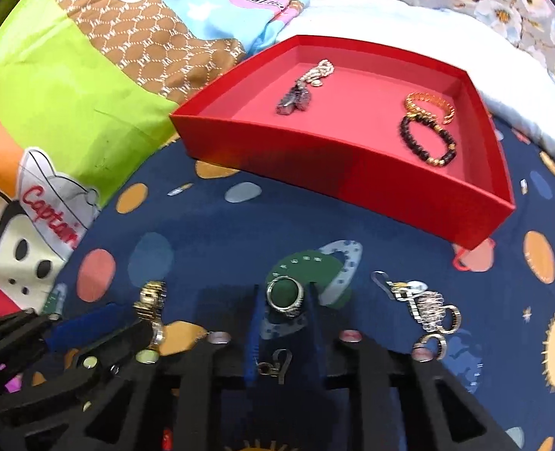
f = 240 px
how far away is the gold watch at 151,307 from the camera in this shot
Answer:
Roughly 124 millimeters
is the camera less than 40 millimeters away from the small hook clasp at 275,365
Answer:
Nope
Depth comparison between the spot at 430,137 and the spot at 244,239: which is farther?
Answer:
The spot at 430,137
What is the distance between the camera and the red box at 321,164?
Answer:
Roughly 132 millimeters
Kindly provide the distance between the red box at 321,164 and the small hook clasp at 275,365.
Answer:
Roughly 113 millimeters
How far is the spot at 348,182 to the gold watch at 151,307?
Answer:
Roughly 140 millimeters
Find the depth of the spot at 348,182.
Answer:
Roughly 133 millimeters
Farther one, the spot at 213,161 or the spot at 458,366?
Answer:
The spot at 213,161
